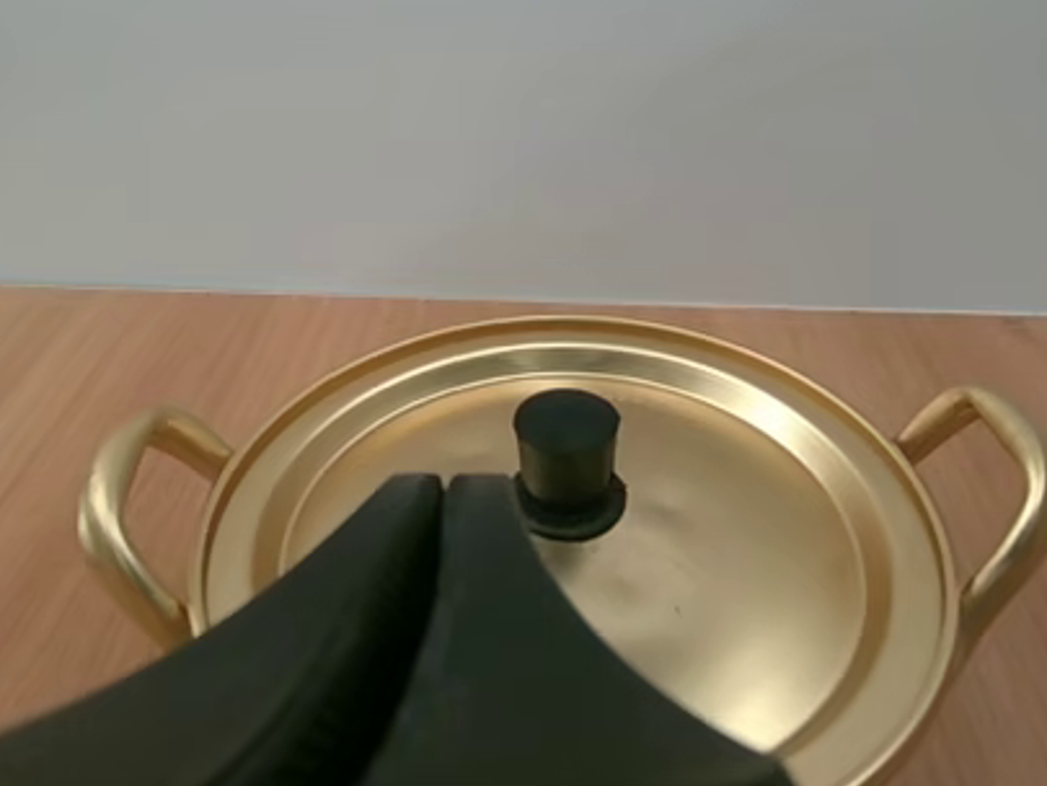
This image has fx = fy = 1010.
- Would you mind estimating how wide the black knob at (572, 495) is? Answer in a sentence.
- From the image, the width of the black knob at (572, 495) is estimated at 20 millimeters.
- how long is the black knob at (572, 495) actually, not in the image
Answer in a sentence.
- Based on the photo, the length of the black knob at (572, 495) is estimated at 32 millimeters.
